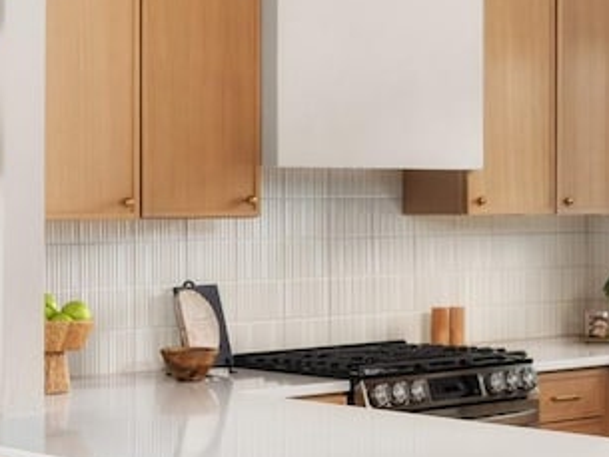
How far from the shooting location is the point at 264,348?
569 centimetres

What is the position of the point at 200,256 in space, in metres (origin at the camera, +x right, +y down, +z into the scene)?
(-0.34, 0.09, 5.52)

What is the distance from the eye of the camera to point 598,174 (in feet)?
20.5

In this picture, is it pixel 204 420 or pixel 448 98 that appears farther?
pixel 448 98

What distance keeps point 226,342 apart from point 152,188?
0.75 meters

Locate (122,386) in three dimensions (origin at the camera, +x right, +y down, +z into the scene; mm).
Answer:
(-530, 461, 4926)

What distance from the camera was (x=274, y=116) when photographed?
5204mm

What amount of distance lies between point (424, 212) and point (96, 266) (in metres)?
1.32

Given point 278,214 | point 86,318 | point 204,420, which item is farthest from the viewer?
point 278,214

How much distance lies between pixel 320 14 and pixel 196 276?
37.3 inches

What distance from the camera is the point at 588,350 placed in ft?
19.8

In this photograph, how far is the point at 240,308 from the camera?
5.63 m

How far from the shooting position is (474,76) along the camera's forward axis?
5.74 metres

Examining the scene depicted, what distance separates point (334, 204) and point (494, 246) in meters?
0.83

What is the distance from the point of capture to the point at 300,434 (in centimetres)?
373

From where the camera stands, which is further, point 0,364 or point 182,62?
point 182,62

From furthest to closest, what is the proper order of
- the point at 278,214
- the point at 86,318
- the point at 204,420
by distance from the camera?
the point at 278,214 → the point at 86,318 → the point at 204,420

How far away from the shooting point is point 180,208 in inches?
199

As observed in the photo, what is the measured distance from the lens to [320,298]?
5845 millimetres

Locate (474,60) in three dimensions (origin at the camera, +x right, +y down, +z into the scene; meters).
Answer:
(0.58, -0.57, 5.74)

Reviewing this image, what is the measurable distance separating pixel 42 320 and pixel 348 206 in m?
1.80

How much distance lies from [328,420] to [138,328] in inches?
60.0

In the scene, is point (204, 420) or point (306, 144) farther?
point (306, 144)
